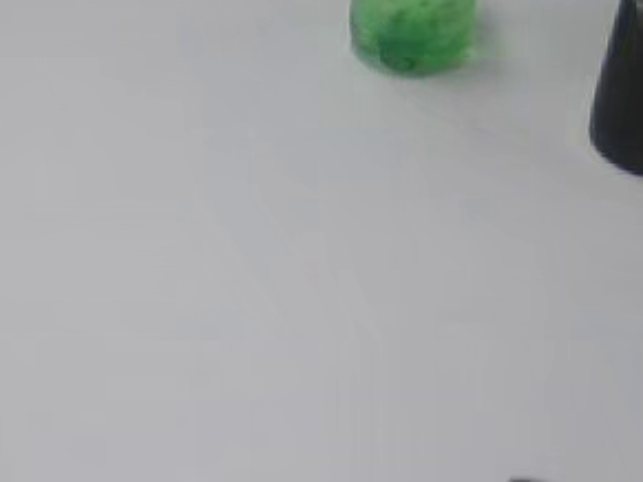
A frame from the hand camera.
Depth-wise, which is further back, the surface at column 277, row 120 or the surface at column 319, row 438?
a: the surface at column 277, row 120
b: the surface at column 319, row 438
a
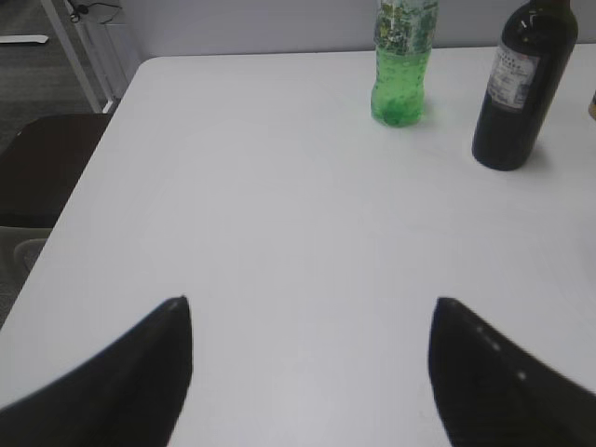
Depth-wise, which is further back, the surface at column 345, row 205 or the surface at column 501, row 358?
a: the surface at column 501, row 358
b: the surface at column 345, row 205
b
